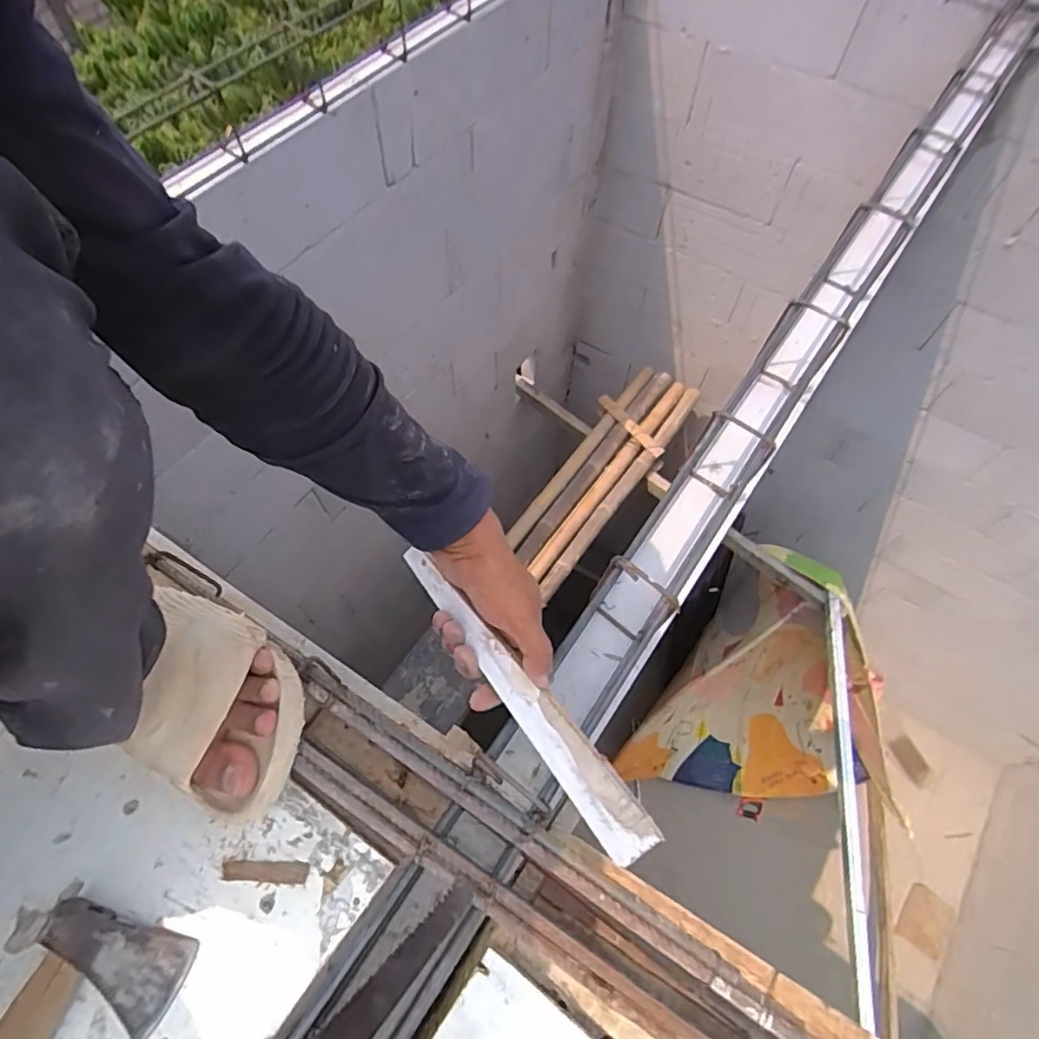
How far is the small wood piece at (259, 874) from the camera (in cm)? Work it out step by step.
Edges: (220, 870), (309, 872)
Actual size ≈ 6.4 cm
Apparent size = sqrt((309 - 220)^2 + (872 - 870)^2) = 89 px
Focal length ≈ 600 px
Depth = focal length * actual size / apparent size = 600 * 6.4 / 89 = 43.1 cm
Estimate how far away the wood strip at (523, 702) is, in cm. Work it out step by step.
Edges: (417, 549), (635, 862)
Actual size ≈ 29.8 cm
Apparent size = sqrt((635 - 417)^2 + (862 - 549)^2) = 381 px
Depth = focal length * actual size / apparent size = 600 * 29.8 / 381 = 46.9 cm
